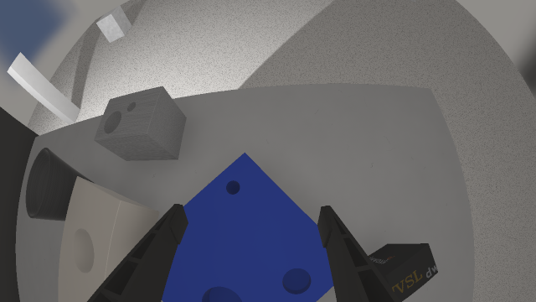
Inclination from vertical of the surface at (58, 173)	8°
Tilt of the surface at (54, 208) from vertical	8°
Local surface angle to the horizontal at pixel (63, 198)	82°
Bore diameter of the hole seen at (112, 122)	2.8 cm
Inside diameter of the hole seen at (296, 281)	2.1 cm
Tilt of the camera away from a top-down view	24°
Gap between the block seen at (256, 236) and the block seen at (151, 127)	6.6 cm
